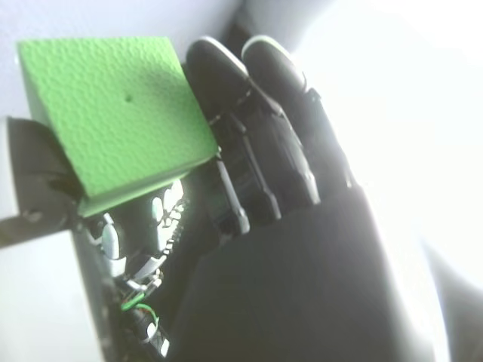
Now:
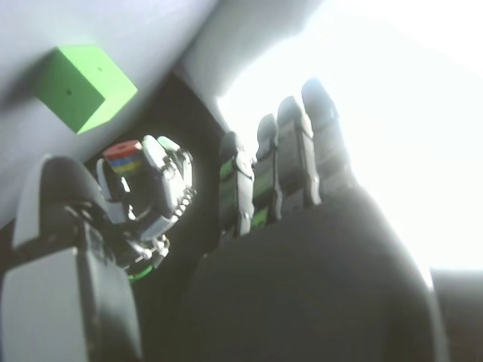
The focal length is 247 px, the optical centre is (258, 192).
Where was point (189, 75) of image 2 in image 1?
[256, 24]
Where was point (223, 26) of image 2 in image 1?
out of view
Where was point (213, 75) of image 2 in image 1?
[291, 20]
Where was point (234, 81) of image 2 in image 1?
[323, 27]
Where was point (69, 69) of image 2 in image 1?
out of view
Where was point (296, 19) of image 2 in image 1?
out of view
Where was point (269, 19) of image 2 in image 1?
out of view
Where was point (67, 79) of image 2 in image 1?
out of view
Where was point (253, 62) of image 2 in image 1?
out of view
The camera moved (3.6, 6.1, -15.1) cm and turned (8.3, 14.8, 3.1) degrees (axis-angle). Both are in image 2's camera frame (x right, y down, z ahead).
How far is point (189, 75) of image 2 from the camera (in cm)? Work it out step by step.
In image 1: (256, 24)
Lens distortion: small
With the camera's turn undone = (256, 24) rotated by (-8.3, -14.8, -3.1) degrees = (186, 69)
Disparity in y = 69 − 75 = -6 px, too small to triangulate
Depth ≈ 58.2 cm
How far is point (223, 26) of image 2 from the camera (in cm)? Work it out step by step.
In image 1: out of view, so can't triangulate
Depth ≈ 47.1 cm
